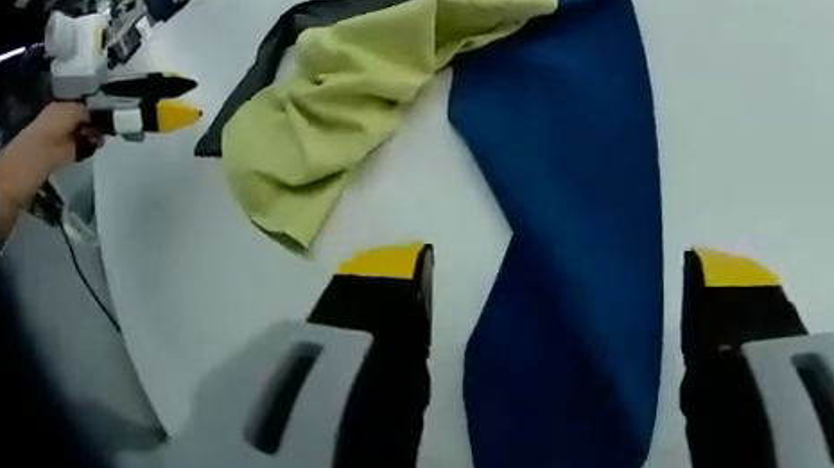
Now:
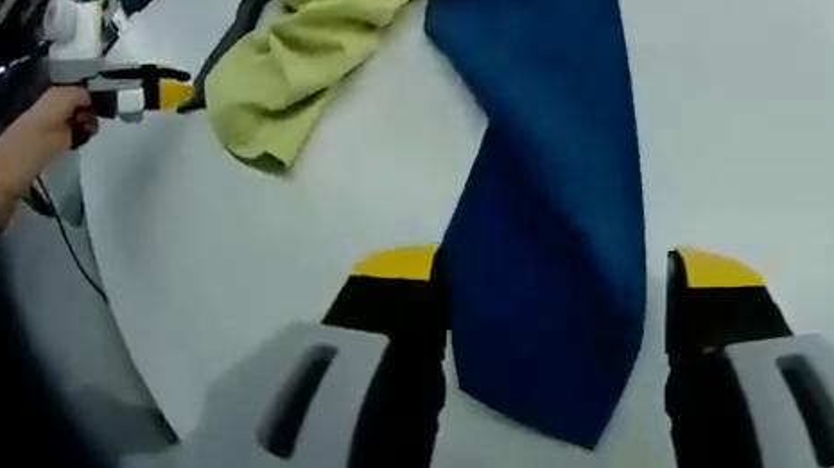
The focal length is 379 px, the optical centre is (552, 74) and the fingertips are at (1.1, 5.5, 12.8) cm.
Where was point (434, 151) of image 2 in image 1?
[457, 245]
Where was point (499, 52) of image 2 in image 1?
[525, 150]
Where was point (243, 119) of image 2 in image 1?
[261, 187]
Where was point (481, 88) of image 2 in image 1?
[506, 192]
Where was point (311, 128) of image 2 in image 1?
[330, 209]
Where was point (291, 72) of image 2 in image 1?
[310, 147]
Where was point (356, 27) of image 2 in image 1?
[377, 104]
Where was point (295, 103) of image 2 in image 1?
[313, 180]
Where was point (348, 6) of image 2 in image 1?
[369, 83]
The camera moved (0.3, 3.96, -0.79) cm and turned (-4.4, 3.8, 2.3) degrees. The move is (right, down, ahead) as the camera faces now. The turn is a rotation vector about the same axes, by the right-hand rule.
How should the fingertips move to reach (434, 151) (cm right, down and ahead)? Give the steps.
In image 1: (457, 245)
Lens distortion: too large to triangulate
Estimated depth ≈ 17.9 cm
Right of the camera ≈ -5.8 cm
Down from the camera ≈ 3.8 cm
Offset = (right, down, depth) - fingertips = (-5.8, 3.8, 17.9) - (1.1, 5.5, 12.8) = (-6.9, -1.7, 5.1) cm
Between the fingers? no
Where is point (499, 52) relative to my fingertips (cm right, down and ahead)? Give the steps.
In image 1: (525, 150)
Lens distortion: small
Without the rotation = (525, 150) rotated by (4.4, -3.8, -2.3) degrees = (503, 122)
Parallax in y = 122 - 52 = 70 px
Pixels from centre = 122 - 74 = 48 px
Depth = (focal length * move down - pixels from centre * move ahead) / parallax = (379 * 3.96 - 48 * (-0.79)) / 70 = (1500.84 - (-37.92)) / 70 = 1538.76 / 70 = 22.0 cm
Right of the camera = (x - centre x) * depth / focal length = (499 - 552) * 22.0 / 379 = -3.1 cm
Down from the camera = (y - centre y) * depth / focal length = (52 - 74) * 22.0 / 379 = -1.3 cm
Offset = (right, down, depth) - fingertips = (-3.1, -1.3, 22.0) - (1.1, 5.5, 12.8) = (-4.2, -6.8, 9.2) cm
Between the fingers? no
